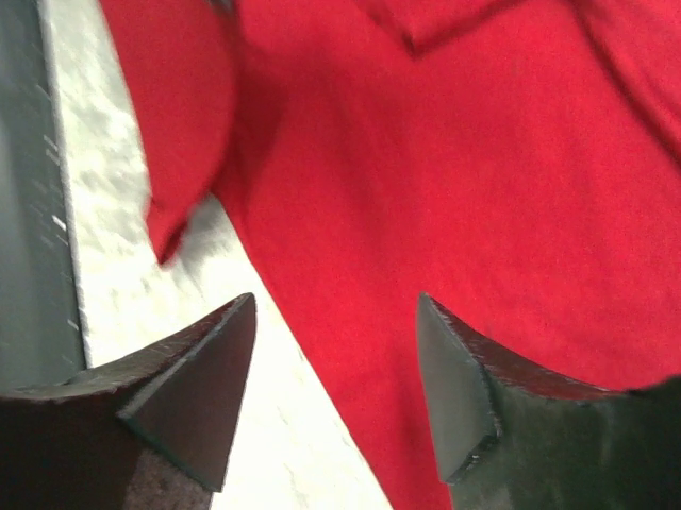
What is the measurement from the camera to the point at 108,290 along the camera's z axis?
0.31 meters

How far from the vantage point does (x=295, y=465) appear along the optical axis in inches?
11.49

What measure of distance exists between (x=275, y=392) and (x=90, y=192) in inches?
8.16

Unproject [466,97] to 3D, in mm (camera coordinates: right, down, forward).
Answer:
(80, -107, 284)

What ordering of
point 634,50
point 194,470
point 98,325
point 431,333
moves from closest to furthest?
point 194,470 < point 431,333 < point 634,50 < point 98,325

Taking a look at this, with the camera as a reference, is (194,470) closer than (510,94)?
Yes

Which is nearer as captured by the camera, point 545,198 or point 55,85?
point 545,198

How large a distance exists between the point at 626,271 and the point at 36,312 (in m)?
0.42

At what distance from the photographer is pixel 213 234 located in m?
0.30

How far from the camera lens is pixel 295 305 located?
293 millimetres

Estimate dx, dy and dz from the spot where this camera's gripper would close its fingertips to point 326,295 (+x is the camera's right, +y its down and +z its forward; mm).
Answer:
(-11, 11, 142)

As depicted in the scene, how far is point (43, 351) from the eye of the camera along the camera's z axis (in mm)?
316

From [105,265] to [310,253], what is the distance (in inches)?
6.26

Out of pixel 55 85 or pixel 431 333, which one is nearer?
pixel 431 333

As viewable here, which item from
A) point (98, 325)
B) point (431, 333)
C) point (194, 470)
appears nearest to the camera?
point (194, 470)

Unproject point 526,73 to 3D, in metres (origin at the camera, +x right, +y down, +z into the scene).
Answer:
(0.119, -0.121, 0.279)

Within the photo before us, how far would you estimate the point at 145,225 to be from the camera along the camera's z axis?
310 millimetres

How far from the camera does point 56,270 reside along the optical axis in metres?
0.32

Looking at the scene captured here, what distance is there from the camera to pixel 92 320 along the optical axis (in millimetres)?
315

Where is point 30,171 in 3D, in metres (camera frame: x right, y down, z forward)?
(-0.249, -0.064, 0.323)

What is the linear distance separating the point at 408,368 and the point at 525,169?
0.15m

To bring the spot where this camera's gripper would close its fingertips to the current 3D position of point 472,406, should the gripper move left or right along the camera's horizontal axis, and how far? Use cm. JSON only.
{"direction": "right", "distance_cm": 2.9}

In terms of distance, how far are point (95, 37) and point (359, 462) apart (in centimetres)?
37.6

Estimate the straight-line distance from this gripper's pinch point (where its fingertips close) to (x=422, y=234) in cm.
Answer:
15.0

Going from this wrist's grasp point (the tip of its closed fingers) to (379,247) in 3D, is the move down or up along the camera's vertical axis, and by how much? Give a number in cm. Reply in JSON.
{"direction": "up", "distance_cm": 2.3}

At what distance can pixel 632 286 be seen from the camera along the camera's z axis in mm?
267

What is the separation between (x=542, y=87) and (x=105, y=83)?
32.1 centimetres
